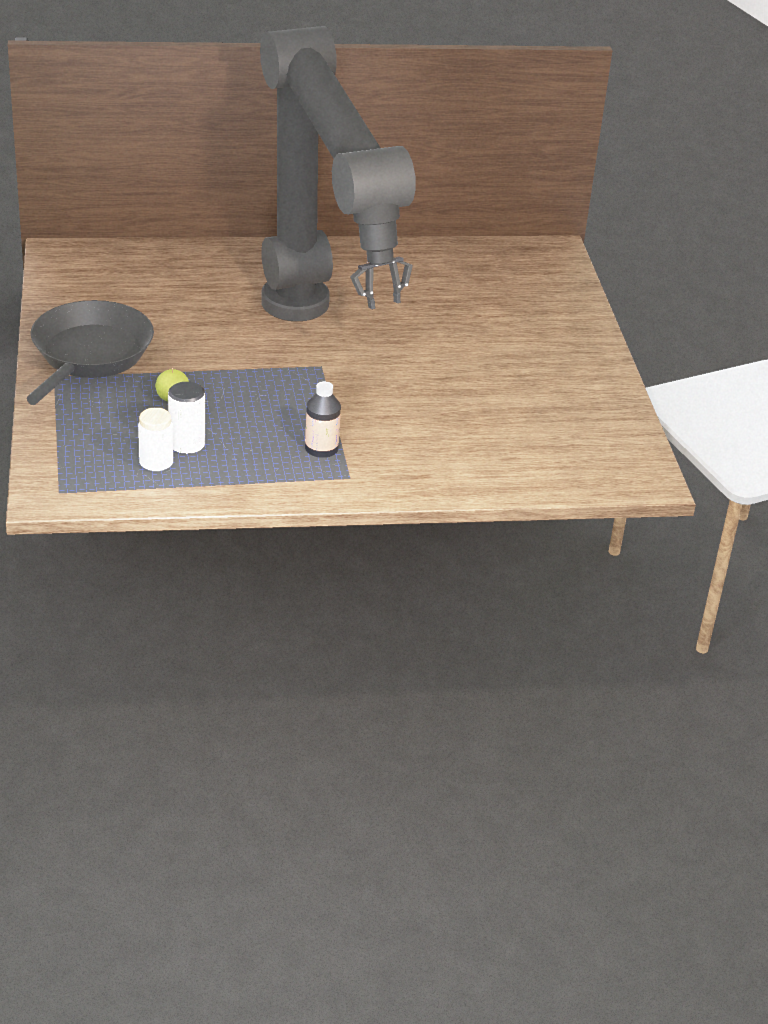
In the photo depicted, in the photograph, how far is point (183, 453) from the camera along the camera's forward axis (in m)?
3.246

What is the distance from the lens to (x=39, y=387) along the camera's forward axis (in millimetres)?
3271

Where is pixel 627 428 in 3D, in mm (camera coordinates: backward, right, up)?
(-3411, 470, 161)

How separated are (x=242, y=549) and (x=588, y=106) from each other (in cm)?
130.7

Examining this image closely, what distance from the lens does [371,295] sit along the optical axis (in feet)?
10.491

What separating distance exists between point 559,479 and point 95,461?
851mm

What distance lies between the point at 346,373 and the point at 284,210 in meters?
0.353

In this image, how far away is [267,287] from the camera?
367.6 cm

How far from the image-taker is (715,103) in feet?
21.096

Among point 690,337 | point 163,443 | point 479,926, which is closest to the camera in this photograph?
point 163,443

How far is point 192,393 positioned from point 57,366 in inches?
14.71

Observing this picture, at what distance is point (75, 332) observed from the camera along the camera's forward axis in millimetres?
3548

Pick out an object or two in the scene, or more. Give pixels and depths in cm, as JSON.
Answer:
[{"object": "can", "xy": [187, 416], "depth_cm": 319.6}, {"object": "pan", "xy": [89, 341], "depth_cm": 352.5}]

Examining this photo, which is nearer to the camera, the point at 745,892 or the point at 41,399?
the point at 41,399

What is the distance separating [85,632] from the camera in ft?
12.990

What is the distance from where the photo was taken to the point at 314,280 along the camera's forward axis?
3.621 metres

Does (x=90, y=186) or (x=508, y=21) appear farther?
(x=508, y=21)

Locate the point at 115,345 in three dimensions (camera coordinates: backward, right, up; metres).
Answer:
(-3.519, -0.535, 0.332)
